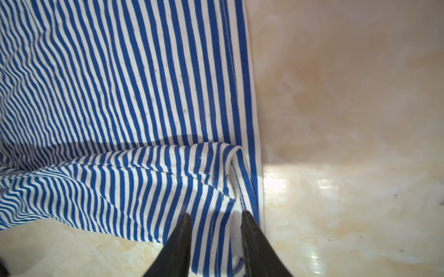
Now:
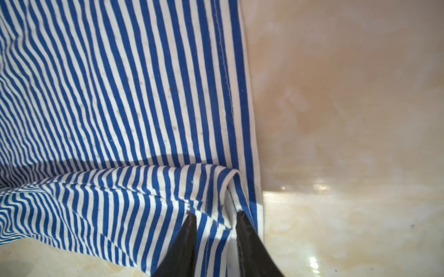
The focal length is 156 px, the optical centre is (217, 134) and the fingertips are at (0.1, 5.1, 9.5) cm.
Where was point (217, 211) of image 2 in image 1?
[223, 182]
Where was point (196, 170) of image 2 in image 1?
[204, 147]
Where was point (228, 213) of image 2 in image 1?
[232, 184]
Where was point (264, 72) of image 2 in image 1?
[265, 58]
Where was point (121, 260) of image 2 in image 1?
[133, 236]
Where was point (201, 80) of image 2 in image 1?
[209, 66]
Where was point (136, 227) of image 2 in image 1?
[149, 200]
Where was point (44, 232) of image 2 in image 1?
[56, 214]
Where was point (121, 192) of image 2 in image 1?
[136, 171]
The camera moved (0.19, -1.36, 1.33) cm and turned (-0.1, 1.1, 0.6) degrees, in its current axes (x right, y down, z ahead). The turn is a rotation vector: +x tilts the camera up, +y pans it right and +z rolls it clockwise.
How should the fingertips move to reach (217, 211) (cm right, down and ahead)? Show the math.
In image 1: (223, 182)
Lens distortion: small
Corrected for the turn = (223, 182) rotated by (0.1, -1.1, -0.6) degrees = (221, 182)
Parallax in y = 182 - 211 = -29 px
Pixels from centre = 182 - 134 = 48 px
Depth = (focal length * move down - pixels from centre * move ahead) / parallax = (156 * (-1.36) - 48 * 1.33) / (-29) = (-212.16 - 63.84) / (-29) = -276 / (-29) = 9.5 cm
Right of the camera: about 0.0 cm
Down from the camera: about 4.4 cm
Offset = (right, down, depth) - fingertips = (0.0, 4.4, 9.5) - (0.1, 5.1, 9.5) = (-0.1, -0.7, 0.0) cm
Is that point where the fingertips would close? yes
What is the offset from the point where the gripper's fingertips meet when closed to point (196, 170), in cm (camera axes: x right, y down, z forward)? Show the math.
In image 1: (204, 147)
Lens distortion: small
Corrected for the turn = (204, 147) rotated by (0.1, -1.1, -0.6) degrees = (201, 147)
Parallax in y = 147 - 170 = -23 px
Pixels from centre = 147 - 134 = 13 px
Depth = (focal length * move down - pixels from centre * move ahead) / parallax = (156 * (-1.36) - 13 * 1.33) / (-23) = (-212.16 - 17.29) / (-23) = -229.45 / (-23) = 10.0 cm
Right of the camera: about -1.3 cm
Down from the camera: about 2.1 cm
Offset = (right, down, depth) - fingertips = (-1.3, 2.1, 10.0) - (0.1, 5.1, 9.5) = (-1.4, -3.0, 0.5) cm
Is that point where the fingertips would close? no
